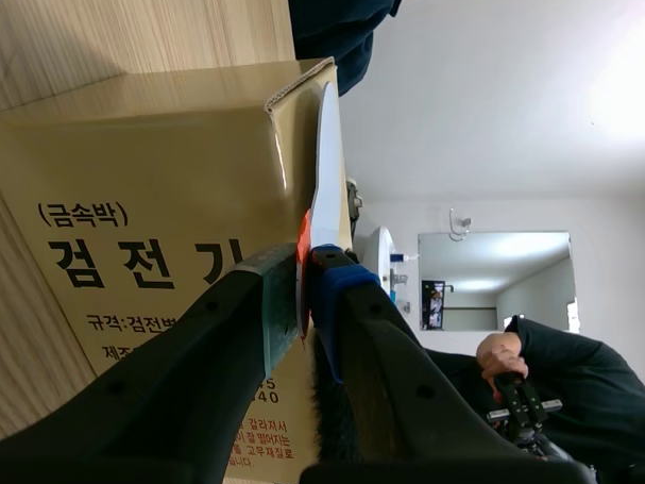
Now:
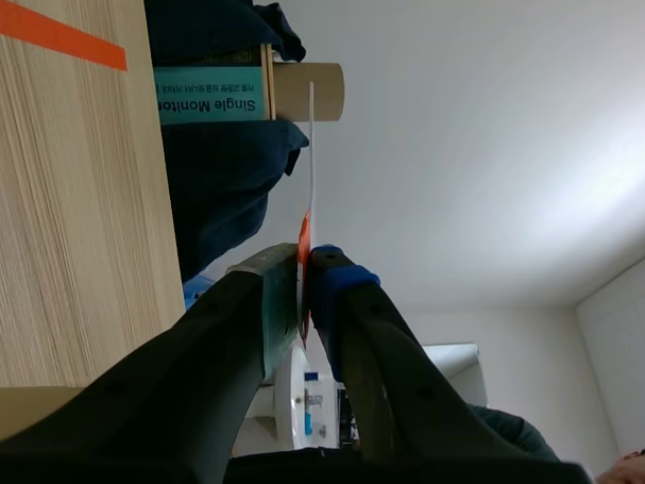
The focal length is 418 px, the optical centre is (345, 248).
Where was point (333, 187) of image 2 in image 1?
[426, 54]
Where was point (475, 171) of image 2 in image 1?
[591, 26]
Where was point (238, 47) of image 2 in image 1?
out of view
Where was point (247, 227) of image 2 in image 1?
[353, 71]
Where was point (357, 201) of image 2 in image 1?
[452, 70]
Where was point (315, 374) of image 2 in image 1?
[400, 256]
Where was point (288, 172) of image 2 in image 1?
[393, 13]
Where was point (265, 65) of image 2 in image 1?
out of view
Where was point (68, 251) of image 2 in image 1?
[231, 36]
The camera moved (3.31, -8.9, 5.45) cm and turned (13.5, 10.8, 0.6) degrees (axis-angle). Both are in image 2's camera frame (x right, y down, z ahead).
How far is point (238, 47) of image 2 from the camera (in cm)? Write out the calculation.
Match in image 1: out of view, so can't triangulate
Estimated depth ≈ 48.8 cm
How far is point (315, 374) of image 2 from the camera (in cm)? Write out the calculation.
Match in image 1: (400, 256)
Lens distortion: small
Corrected for the turn = (400, 256) rotated by (-13.5, -10.8, -0.6) degrees = (322, 357)
Shift in y = 357 − 374 = -17 px
Pixels from centre = 357 − 248 = 109 px
Depth = (focal length × move down − pixels from centre × move ahead) / shift = (418 × (-8.9) − 109 × 5.45) / (-17) = (-3720.2 − 594.05) / (-17) = -4314.25 / (-17) = 253.8 cm
